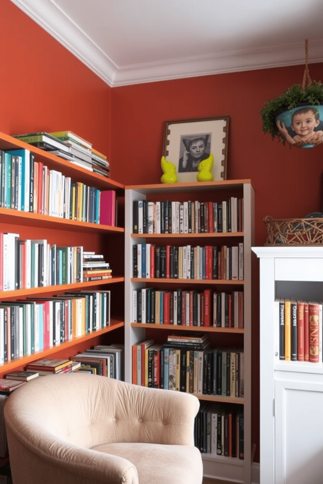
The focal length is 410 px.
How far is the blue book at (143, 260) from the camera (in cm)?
278.3
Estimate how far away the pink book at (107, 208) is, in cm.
266.0
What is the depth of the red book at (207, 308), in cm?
263.7
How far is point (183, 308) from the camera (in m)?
2.686
